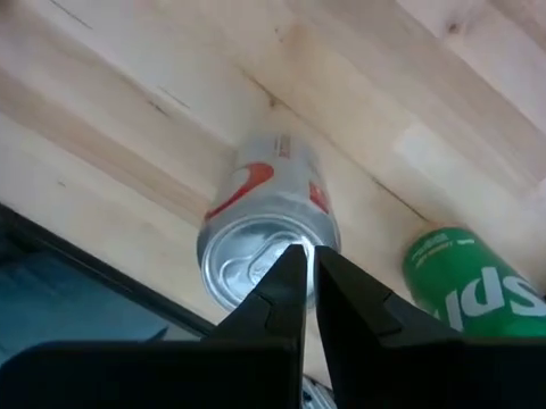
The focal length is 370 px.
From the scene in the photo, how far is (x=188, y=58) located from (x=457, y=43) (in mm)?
170

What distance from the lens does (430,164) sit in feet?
0.840

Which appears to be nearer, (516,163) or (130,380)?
(130,380)

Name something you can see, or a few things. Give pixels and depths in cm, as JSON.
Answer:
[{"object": "silver Diet Coke can", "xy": [259, 245], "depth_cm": 14.9}, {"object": "green Sprite can", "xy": [478, 289], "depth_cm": 20.2}]

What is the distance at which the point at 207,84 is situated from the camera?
0.794ft

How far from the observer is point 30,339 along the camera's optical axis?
332mm

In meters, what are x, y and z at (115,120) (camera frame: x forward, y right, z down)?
(0.253, -0.107, -0.057)

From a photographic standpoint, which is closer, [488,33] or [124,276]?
[488,33]

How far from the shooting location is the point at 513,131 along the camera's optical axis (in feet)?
0.801

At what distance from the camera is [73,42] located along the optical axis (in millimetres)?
234

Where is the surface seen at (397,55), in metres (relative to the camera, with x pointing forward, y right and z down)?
(0.229, 0.079, -0.094)

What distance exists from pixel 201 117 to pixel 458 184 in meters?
0.187

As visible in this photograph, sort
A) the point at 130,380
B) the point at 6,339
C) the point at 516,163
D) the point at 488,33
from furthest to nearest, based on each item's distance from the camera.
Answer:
1. the point at 6,339
2. the point at 516,163
3. the point at 488,33
4. the point at 130,380

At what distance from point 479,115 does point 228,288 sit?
0.202 m

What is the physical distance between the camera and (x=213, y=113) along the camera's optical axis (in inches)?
9.80

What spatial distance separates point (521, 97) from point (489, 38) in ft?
0.149

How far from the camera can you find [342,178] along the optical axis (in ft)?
0.867

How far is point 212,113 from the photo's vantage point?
9.80 inches
